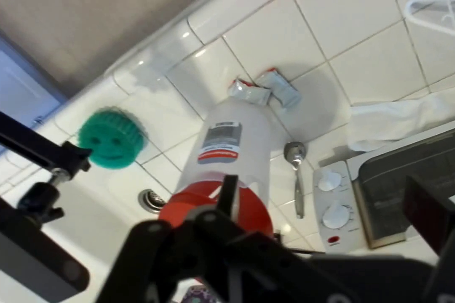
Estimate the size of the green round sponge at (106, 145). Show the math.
Actual size ~ 9.9 cm
Opposite edges: (94, 162), (126, 117)
Size in pixels = sqrt((126 - 94)**2 + (162 - 117)**2) = 55 px
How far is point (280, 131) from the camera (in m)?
0.531
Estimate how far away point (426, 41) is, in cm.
42.9
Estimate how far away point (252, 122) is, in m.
0.452
